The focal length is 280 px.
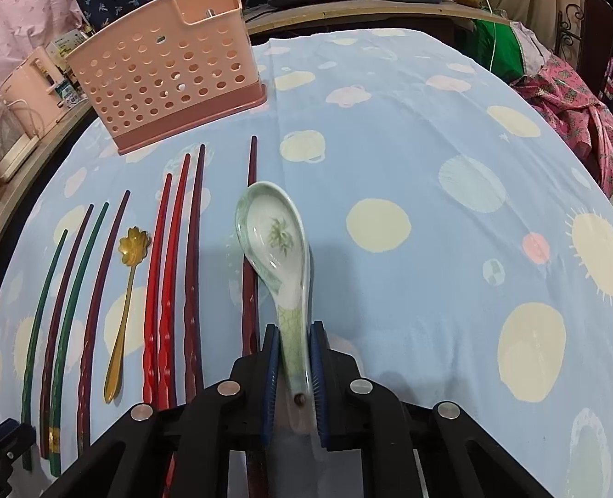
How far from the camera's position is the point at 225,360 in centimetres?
12.3

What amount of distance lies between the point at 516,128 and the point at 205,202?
25.9 centimetres

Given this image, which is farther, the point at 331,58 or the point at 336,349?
the point at 331,58

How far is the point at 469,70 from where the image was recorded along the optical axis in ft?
0.821

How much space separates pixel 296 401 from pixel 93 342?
0.459 ft

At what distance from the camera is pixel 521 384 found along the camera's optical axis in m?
0.088

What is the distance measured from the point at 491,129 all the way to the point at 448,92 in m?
0.067

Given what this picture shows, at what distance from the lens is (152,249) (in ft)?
0.549

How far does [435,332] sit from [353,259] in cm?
5.3

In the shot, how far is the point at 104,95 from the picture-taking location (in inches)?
8.23

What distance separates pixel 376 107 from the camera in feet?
0.703

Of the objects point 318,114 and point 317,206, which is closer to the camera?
point 317,206

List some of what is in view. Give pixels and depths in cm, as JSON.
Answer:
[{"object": "gold spoon", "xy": [125, 304], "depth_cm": 15.2}, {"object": "pink holder", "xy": [165, 74], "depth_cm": 21.0}]

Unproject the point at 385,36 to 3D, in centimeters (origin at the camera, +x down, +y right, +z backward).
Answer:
(-34.8, 13.1, -35.6)

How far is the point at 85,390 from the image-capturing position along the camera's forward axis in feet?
0.394

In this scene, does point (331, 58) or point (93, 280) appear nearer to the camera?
point (93, 280)

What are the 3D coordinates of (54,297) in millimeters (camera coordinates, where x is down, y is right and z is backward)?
(39, -217, -171)

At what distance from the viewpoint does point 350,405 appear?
67 mm
